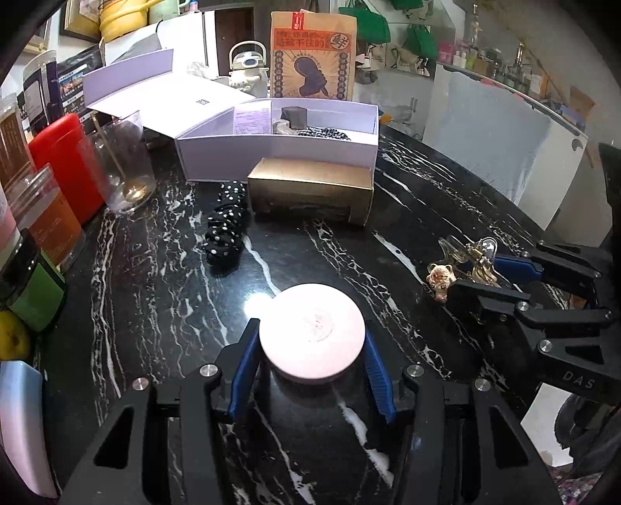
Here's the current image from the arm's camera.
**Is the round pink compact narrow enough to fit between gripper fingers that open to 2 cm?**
Nope.

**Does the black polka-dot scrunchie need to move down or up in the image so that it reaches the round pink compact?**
Down.

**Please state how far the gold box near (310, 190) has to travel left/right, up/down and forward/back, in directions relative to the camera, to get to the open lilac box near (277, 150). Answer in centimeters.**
Left: 3.1 cm; up: 5.1 cm; forward: 2.8 cm.

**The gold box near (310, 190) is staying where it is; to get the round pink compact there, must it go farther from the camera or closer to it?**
Farther.

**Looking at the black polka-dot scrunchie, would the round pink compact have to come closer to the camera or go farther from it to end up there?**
Farther.

